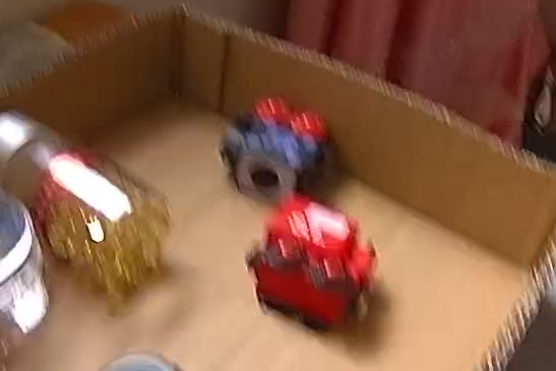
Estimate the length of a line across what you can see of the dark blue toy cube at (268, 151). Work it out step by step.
Real size ≈ 5.8 cm
Edge pixels: (227, 170), (326, 125)
Apparent size = √((326 − 227)² + (170 − 125)²) = 109 px
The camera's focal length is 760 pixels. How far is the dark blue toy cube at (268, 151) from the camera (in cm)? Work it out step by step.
Depth = focal length × real size ÷ apparent size = 760 × 5.8 ÷ 109 = 40.4 cm
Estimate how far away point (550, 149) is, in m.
1.148
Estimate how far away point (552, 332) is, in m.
0.366
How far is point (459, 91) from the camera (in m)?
1.024
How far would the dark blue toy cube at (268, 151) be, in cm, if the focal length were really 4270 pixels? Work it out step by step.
Depth = focal length × real size ÷ apparent size = 4270 × 5.8 ÷ 109 = 227.2 cm
